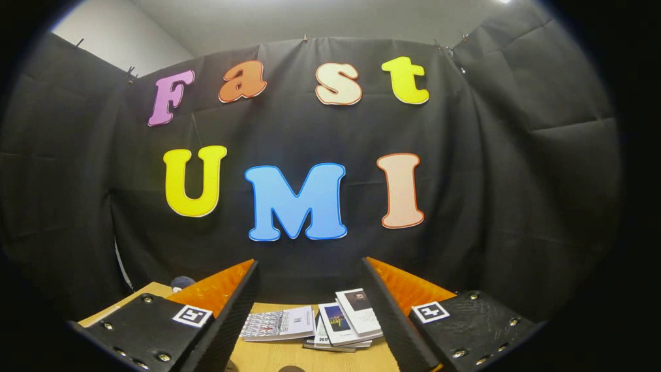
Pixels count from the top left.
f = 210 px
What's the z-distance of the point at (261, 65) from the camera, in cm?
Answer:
It's about 78.4 cm away.
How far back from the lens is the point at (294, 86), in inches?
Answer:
Around 30.5 in.
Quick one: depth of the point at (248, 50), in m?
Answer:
0.794 m or so.
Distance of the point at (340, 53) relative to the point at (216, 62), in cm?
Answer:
Best guess: 61.5 cm.
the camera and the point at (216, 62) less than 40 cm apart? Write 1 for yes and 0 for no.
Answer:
0
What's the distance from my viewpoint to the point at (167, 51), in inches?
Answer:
60.5 in, roughly.
